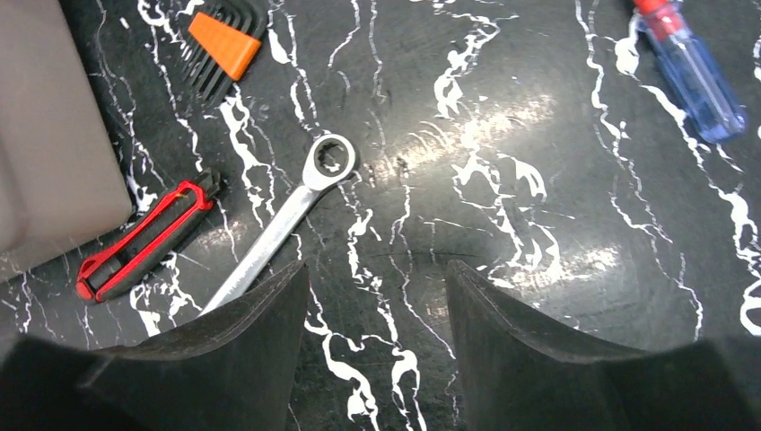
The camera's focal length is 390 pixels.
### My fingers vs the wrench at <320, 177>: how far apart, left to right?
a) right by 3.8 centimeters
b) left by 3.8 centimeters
b

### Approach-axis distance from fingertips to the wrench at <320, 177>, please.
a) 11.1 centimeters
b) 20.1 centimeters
a

